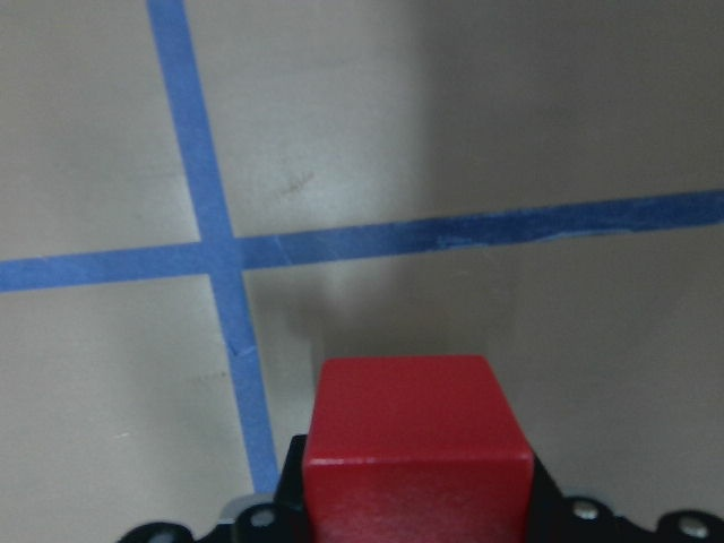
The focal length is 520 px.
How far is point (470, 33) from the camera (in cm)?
15.1
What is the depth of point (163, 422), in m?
0.192
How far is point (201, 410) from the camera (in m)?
0.190
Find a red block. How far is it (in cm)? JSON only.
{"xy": [419, 455], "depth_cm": 11.0}
